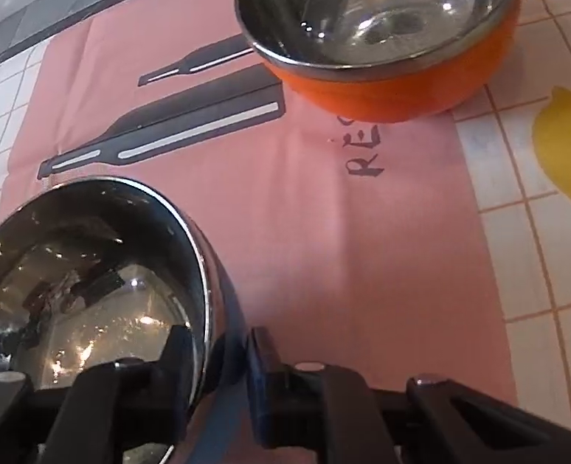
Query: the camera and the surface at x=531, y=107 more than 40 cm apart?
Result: No
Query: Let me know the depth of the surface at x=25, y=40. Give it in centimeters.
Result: ~133 cm
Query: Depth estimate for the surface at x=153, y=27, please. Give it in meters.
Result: ~0.37 m
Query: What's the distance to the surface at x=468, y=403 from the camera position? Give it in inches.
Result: ~3 in
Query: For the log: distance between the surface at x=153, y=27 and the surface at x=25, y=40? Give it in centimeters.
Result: ~120 cm
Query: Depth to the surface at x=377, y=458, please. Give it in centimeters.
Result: ~7 cm
